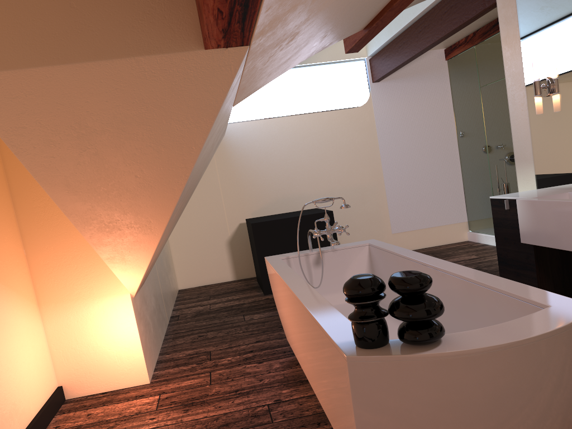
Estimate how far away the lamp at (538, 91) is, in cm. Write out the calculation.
Opposite edges: (533, 62), (537, 114)
Real size ≈ 33.0 cm
Size in pixels = √((537 - 533)² + (114 - 62)²) = 52 px
Focal length ≈ 490 px
Depth = focal length · real size / size in pixels = 490 · 33.0 / 52 = 311.0 cm
